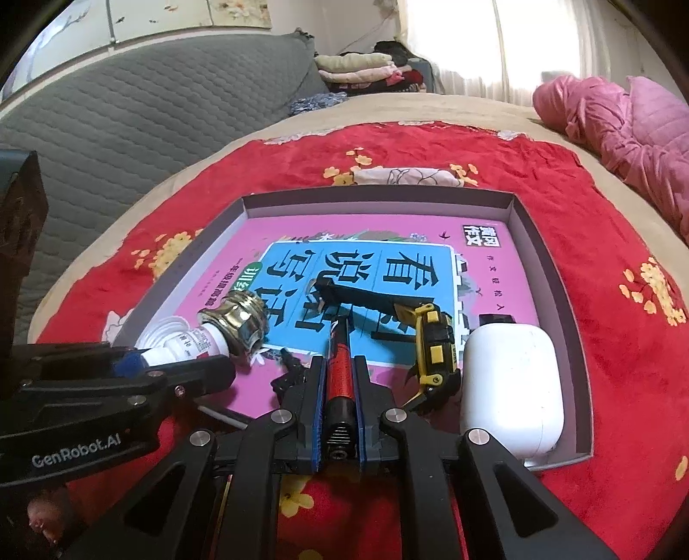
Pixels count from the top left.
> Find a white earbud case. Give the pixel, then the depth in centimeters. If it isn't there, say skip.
(510, 388), 7.8 cm
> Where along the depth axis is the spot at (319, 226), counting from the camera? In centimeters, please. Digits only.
25.8
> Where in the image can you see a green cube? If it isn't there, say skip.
skip
